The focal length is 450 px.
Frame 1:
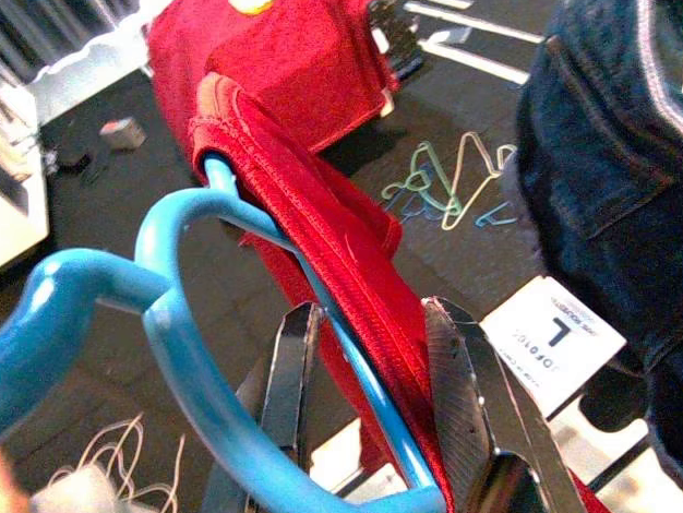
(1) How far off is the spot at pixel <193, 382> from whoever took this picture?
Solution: Looking through the camera, the spot at pixel <193, 382> is about 6.2 cm away.
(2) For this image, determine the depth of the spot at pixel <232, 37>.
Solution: From where the picture was taken, the spot at pixel <232, 37> is about 114.2 cm away.
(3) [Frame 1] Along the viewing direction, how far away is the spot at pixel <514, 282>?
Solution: The distance from the camera to the spot at pixel <514, 282> is 101.4 cm.
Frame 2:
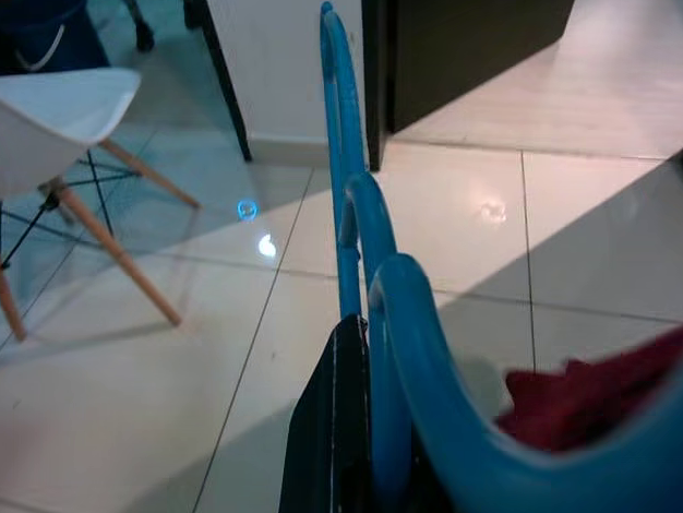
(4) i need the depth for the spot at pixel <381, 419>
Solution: The spot at pixel <381, 419> appears at a camera distance of 6.5 cm.
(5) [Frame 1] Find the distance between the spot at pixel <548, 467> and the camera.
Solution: The spot at pixel <548, 467> lies at roughly 6.2 cm from the camera.
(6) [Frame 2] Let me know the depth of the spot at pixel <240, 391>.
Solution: The image puts the spot at pixel <240, 391> at a depth of 89.7 cm.
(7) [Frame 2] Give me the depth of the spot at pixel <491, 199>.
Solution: The spot at pixel <491, 199> appears at a camera distance of 112.2 cm.
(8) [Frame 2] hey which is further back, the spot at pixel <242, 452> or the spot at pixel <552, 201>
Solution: Of the spot at pixel <242, 452> and the spot at pixel <552, 201>, the one sitting further away is the spot at pixel <552, 201>.
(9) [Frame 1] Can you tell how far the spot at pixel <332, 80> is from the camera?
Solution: The image puts the spot at pixel <332, 80> at a depth of 116.1 cm.
